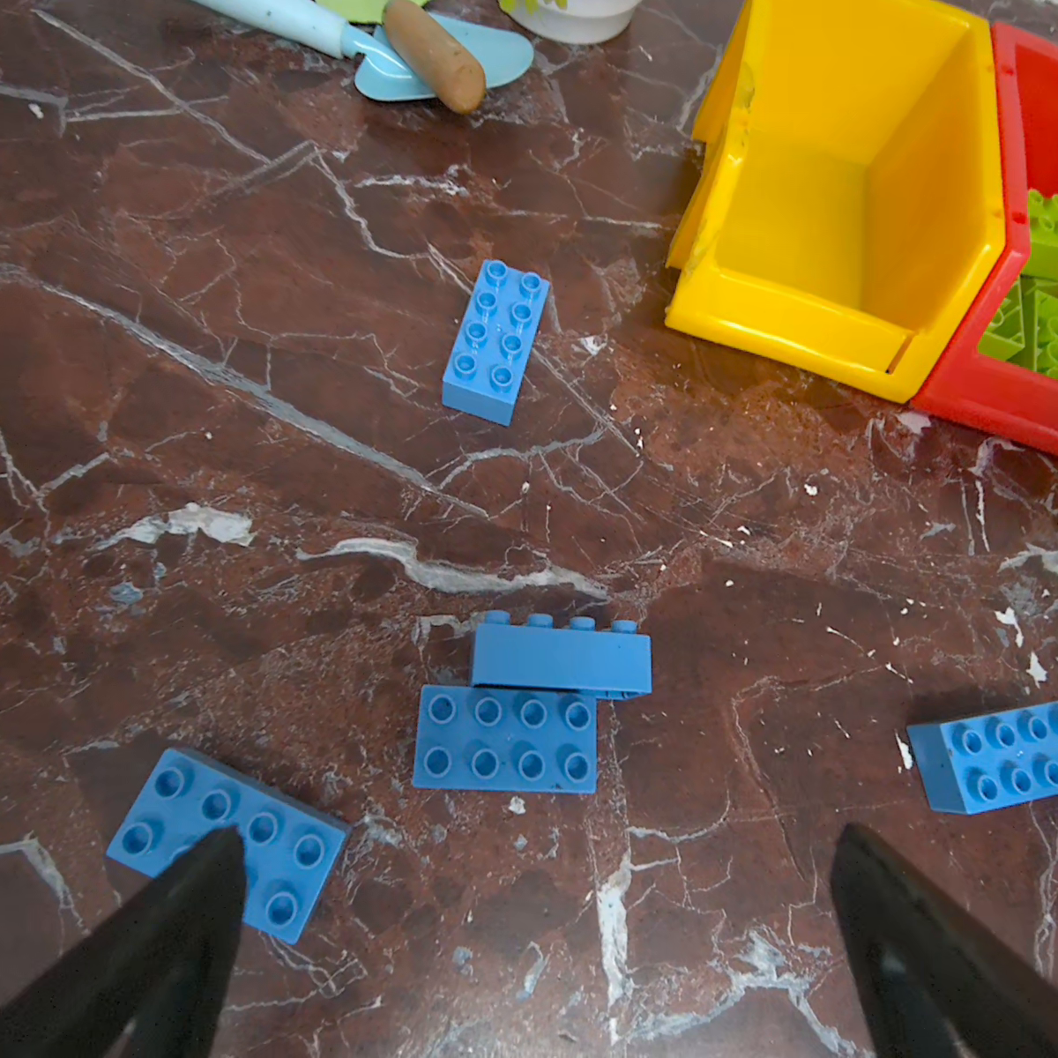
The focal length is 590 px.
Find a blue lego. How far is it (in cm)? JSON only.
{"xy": [507, 302], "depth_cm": 26.5}
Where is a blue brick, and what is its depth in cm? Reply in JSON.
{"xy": [1007, 758], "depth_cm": 23.8}
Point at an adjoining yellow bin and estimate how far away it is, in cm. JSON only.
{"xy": [836, 248], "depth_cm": 33.0}
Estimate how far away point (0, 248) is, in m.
0.256
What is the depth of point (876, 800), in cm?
24.4
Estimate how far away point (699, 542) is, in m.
0.266
